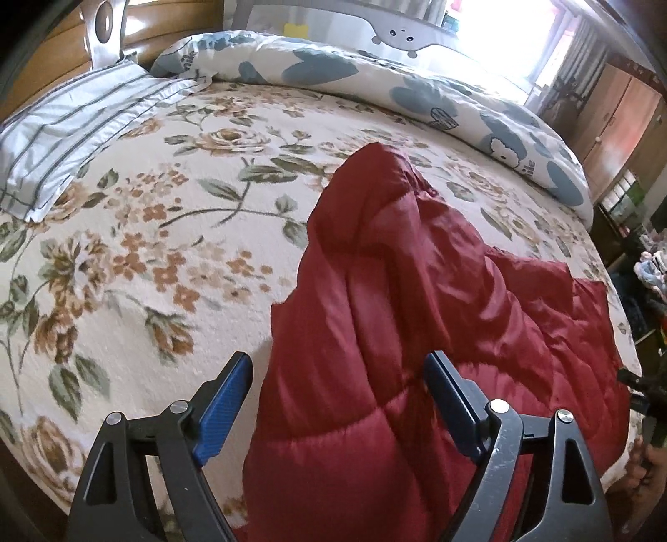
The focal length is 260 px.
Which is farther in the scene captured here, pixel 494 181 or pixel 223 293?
pixel 494 181

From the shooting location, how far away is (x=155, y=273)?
0.771ft

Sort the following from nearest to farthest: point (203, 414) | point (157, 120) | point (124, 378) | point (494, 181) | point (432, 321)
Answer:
point (203, 414) < point (432, 321) < point (124, 378) < point (157, 120) < point (494, 181)

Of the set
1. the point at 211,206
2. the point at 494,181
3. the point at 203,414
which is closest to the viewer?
the point at 203,414

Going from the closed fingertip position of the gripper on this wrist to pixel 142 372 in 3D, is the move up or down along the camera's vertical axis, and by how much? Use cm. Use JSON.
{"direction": "down", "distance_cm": 4.8}

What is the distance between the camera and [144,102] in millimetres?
429

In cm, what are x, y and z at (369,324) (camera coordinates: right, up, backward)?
(1.8, -2.3, -13.0)

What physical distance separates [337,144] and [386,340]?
0.45 meters

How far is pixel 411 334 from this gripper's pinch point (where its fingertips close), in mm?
43

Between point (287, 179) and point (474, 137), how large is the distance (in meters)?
0.69

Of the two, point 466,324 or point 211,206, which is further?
point 211,206

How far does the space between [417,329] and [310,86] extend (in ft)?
2.65

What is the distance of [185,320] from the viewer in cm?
21.6

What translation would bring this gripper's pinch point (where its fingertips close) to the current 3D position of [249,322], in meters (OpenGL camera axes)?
(-0.077, -0.007, -0.103)

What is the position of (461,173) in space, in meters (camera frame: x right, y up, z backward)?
(0.309, 0.253, -0.542)

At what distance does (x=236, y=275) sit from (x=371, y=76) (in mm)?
743

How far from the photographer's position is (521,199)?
1.938 ft

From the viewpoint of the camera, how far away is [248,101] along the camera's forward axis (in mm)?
533

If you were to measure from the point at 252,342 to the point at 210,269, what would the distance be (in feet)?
0.31

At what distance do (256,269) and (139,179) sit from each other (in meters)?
0.28

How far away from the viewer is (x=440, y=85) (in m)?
0.67

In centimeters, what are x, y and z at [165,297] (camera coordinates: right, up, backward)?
(-16.7, -1.9, -22.3)

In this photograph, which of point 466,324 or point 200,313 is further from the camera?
point 200,313

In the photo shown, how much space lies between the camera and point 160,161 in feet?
1.14

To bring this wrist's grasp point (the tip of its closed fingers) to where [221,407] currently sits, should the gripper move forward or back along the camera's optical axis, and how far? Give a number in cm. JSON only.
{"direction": "back", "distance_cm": 5.3}

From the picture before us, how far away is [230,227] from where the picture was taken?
29.6 cm

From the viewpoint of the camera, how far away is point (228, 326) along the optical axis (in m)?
0.23
